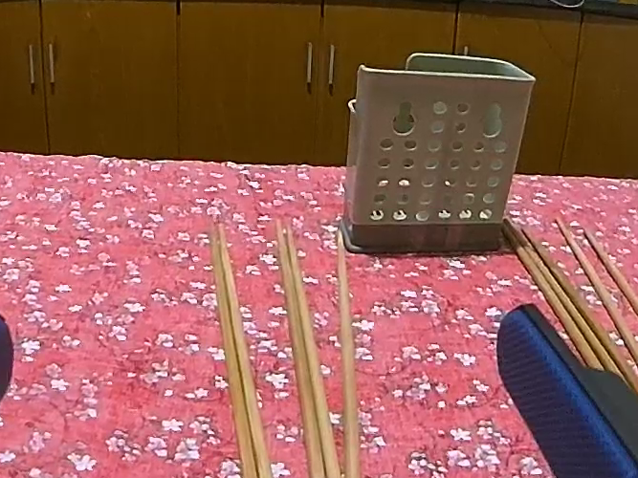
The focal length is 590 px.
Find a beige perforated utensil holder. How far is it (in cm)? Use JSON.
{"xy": [437, 155], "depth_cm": 41.8}
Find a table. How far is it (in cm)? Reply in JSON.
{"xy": [31, 293], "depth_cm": 37.0}
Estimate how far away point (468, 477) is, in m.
0.235
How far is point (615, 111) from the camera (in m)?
1.631
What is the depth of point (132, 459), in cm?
24.6
